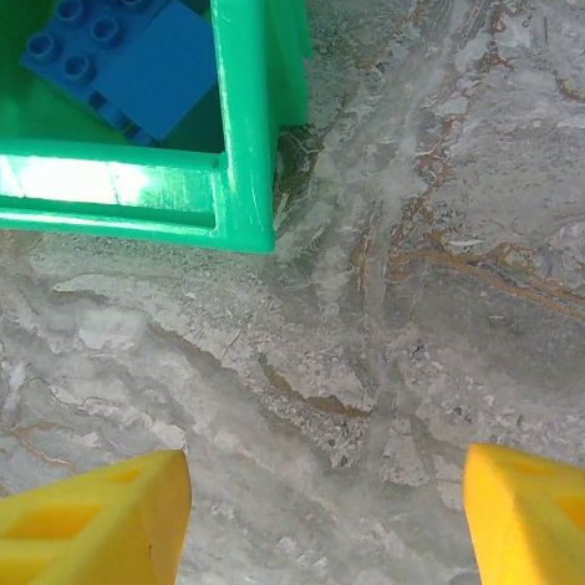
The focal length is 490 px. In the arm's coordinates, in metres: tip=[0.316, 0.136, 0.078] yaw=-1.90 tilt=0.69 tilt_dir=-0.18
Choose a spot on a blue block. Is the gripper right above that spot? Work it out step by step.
Blue block: at (163, 74)
Where the gripper would land: (351, 445)
Error right in the image ≈ -0.049 m
Error up in the image ≈ 0.110 m
Image right, in the arm's axes = (cos(yaw), sin(yaw)) = (cos(-1.90), sin(-1.90)) = (-0.323, -0.946)
Image up, in the arm's axes = (-sin(yaw), cos(yaw)) = (0.946, -0.323)
Move = error right · image right + error up · image up = -0.049 · (-0.323, -0.946) + 0.110 · (0.946, -0.323) = (0.120, 0.011) m
Goal = tip + move = (0.316, 0.136) + (0.120, 0.011) = (0.436, 0.147) m
Distance to move = √(0.120² + 0.011²) = 0.121 m
Lined up (within 0.02 m)? 0.121 ≥ 0.02, so no
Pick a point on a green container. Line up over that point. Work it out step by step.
Green container: at (16, 156)
Where the gripper would land: (351, 445)
Error right in the image ≈ -0.086 m
Error up in the image ≈ 0.081 m
Image right, in the arm's axes = (cos(yaw), sin(yaw)) = (cos(-1.90), sin(-1.90)) = (-0.323, -0.946)
Image up, in the arm's axes = (-sin(yaw), cos(yaw)) = (0.946, -0.323)
Move = error right · image right + error up · image up = -0.086 · (-0.323, -0.946) + 0.081 · (0.946, -0.323) = (0.104, 0.055) m
Goal = tip + move = (0.316, 0.136) + (0.104, 0.055) = (0.420, 0.191) m
Distance to move = √(0.104² + 0.055²) = 0.118 m
Lined up to begin with (within 0.02 m)? 0.118 ≥ 0.02, so no
